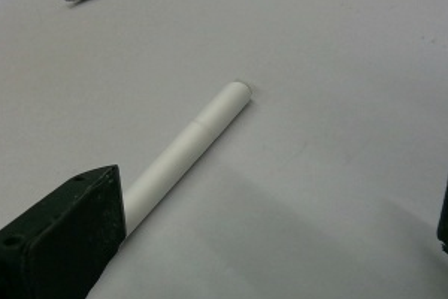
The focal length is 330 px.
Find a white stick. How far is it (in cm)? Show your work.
Position in the image: (181, 154)
Edge pixels: (170, 144), (191, 163)
Size in pixels = sqrt((191 - 170)**2 + (163 - 144)**2) = 28 px
Real size ~ 1.2 cm
Depth = focal length * real size / size in pixels = 330 * 1.2 / 28 = 14.1 cm
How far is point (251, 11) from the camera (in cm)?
18.8
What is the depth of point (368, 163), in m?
0.126
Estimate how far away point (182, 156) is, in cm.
13.9
